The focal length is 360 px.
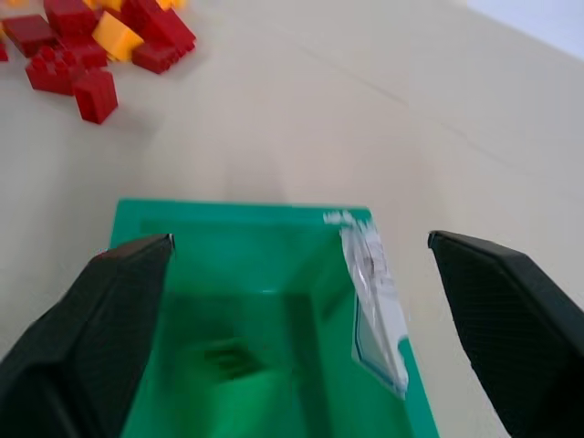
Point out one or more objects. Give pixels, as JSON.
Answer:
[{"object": "white label", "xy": [373, 300]}]

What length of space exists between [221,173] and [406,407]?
198 mm

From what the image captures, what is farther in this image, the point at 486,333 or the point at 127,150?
the point at 127,150

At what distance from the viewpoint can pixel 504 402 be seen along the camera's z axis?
0.071 metres

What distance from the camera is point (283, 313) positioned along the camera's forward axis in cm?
20.7

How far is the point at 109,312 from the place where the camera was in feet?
0.205

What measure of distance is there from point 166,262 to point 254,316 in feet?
0.374

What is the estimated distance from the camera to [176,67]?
1.068ft

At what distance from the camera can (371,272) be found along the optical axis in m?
0.151

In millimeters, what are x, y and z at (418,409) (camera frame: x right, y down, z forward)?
(47, 69, 129)

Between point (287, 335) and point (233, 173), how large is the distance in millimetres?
129

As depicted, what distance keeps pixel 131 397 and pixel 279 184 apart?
0.215 meters

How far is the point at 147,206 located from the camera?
0.158m

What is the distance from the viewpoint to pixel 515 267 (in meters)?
0.070

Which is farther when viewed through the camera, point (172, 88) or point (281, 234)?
point (172, 88)

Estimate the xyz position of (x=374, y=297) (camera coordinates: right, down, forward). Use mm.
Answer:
(35, 31, 142)

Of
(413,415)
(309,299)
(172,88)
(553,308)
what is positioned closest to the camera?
(553,308)

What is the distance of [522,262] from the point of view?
72mm
